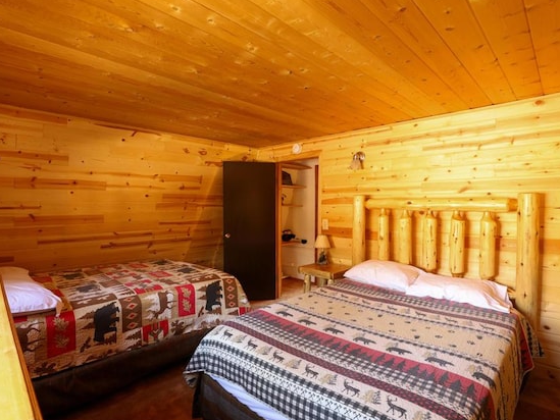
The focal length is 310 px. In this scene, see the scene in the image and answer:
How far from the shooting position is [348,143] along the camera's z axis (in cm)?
348

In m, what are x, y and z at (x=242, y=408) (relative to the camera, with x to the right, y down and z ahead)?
(-0.19, 0.97, 1.48)

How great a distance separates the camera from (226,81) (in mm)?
2044

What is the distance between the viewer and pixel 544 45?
5.33 ft

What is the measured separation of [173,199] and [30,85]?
1812 mm

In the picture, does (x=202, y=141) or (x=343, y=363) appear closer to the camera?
(x=343, y=363)

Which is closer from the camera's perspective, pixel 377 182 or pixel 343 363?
pixel 343 363

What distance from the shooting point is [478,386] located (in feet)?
4.14

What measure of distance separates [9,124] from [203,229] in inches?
88.2

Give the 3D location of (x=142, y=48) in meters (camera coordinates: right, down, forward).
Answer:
(-0.74, -0.86, 1.62)

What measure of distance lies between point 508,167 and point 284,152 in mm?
2460

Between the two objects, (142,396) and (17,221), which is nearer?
(142,396)

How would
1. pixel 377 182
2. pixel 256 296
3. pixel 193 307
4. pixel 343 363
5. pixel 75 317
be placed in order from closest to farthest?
pixel 343 363 < pixel 75 317 < pixel 193 307 < pixel 377 182 < pixel 256 296

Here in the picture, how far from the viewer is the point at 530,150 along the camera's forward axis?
2414mm

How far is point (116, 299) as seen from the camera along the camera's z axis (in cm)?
221

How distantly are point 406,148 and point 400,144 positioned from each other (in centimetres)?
8

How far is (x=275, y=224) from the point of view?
4194 millimetres

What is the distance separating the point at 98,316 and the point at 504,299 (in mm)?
2957

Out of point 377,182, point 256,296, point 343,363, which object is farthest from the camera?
point 256,296

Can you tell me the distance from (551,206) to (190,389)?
3.00 metres

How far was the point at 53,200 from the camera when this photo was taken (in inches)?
112

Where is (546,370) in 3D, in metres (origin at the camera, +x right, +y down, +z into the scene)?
(1.99, 1.20, 2.34)

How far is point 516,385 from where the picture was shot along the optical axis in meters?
1.79
